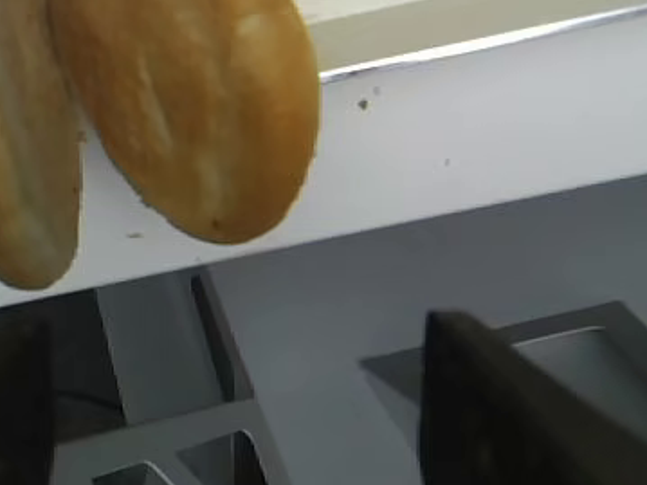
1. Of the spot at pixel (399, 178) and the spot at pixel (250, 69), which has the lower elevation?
Of the spot at pixel (399, 178) and the spot at pixel (250, 69), the spot at pixel (399, 178) is lower.
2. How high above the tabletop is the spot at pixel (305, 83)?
Relative to the tabletop, the height of the spot at pixel (305, 83) is 3.5 in.
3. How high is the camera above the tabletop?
The lens's height over the tabletop is 9.8 in.
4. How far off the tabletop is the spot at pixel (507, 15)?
Relative to the tabletop, the height of the spot at pixel (507, 15) is 0.7 in.
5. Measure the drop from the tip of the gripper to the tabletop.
The tool tip's height over the tabletop is 5.8 in.
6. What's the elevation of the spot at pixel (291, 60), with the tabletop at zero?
Relative to the tabletop, the height of the spot at pixel (291, 60) is 3.6 in.
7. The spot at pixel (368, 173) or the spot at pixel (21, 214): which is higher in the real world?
The one that's higher is the spot at pixel (21, 214).
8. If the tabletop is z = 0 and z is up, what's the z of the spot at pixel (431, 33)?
Relative to the tabletop, the height of the spot at pixel (431, 33) is 0.8 in.
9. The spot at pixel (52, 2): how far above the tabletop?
Relative to the tabletop, the height of the spot at pixel (52, 2) is 1.0 in.
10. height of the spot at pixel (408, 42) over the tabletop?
Measured up from the tabletop, the spot at pixel (408, 42) is at 0.9 in.
